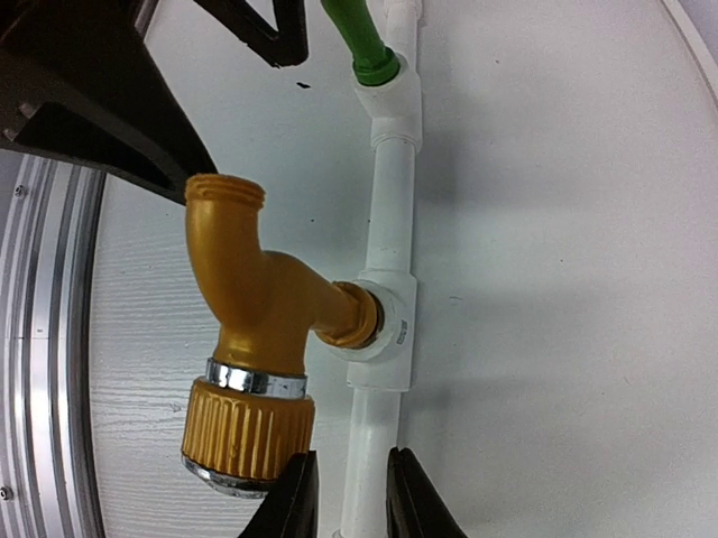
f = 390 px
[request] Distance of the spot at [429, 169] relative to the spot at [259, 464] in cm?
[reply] 22.2
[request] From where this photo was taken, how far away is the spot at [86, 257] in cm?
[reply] 23.5
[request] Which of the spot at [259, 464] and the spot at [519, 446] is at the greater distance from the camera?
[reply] spot at [519, 446]
